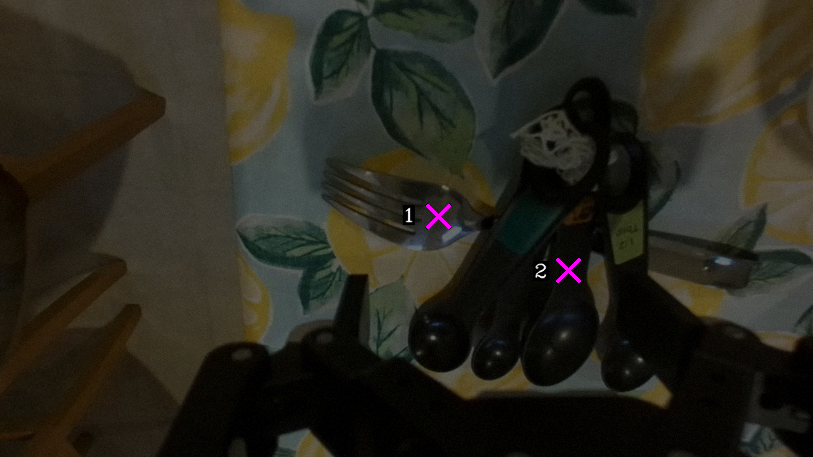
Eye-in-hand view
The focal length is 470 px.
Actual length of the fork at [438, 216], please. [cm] 6.8 cm
